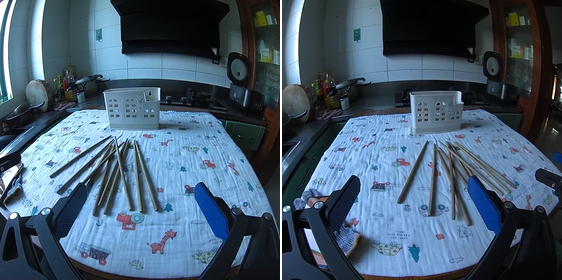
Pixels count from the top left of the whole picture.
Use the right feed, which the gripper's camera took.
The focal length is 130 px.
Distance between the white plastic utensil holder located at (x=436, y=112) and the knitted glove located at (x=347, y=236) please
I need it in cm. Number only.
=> 42.7
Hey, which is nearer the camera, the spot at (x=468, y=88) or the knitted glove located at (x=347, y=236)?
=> knitted glove located at (x=347, y=236)
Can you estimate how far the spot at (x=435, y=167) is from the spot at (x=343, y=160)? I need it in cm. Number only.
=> 26.1
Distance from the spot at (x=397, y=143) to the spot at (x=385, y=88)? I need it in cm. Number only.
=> 91.9
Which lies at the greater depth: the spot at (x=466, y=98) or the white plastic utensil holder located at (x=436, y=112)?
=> spot at (x=466, y=98)
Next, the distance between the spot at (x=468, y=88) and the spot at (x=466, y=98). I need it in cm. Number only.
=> 35.3
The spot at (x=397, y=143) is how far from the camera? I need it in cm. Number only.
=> 42.7
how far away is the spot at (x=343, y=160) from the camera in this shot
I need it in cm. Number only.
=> 33.8
